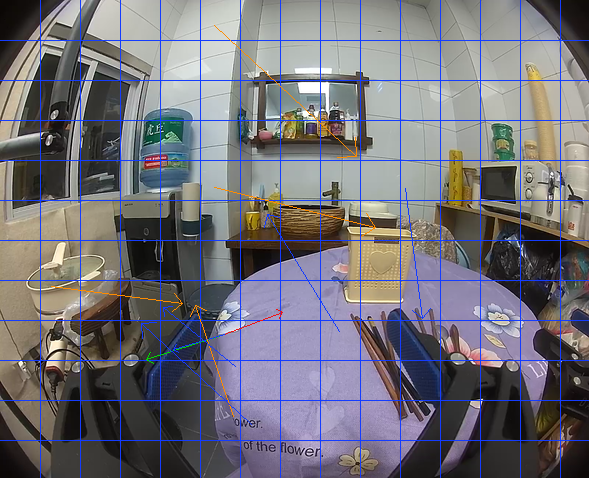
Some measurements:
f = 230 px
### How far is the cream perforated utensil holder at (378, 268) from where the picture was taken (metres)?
0.444 m

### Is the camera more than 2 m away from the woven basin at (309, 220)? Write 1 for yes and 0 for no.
0

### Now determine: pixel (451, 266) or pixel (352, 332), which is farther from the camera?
pixel (451, 266)

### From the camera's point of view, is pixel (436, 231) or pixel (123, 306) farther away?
pixel (436, 231)

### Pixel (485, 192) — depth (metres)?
0.890 m

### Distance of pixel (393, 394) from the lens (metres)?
0.223 m

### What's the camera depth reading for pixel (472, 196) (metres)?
1.031 m

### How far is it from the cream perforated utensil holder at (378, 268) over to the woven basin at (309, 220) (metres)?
0.631 m

